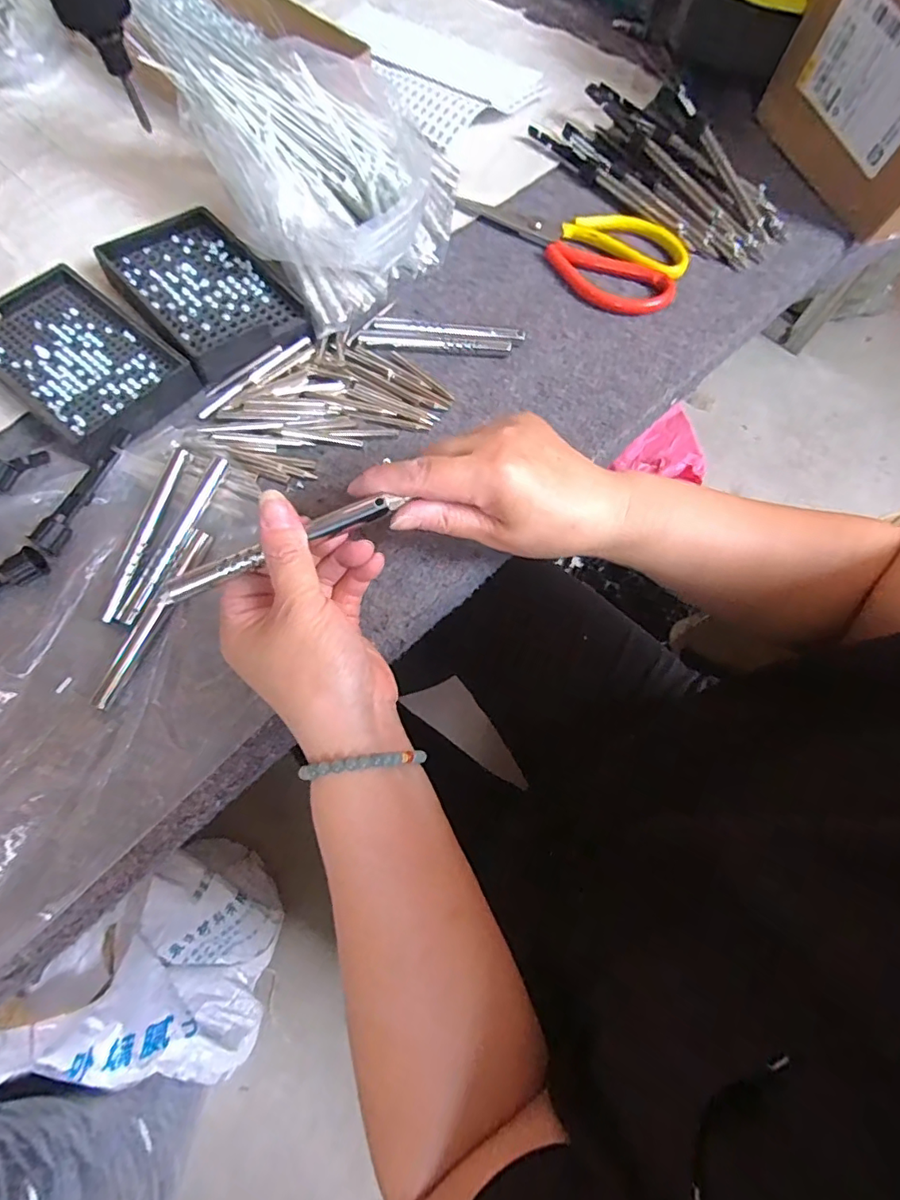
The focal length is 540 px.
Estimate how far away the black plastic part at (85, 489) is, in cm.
32.0
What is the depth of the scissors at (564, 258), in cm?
44.4
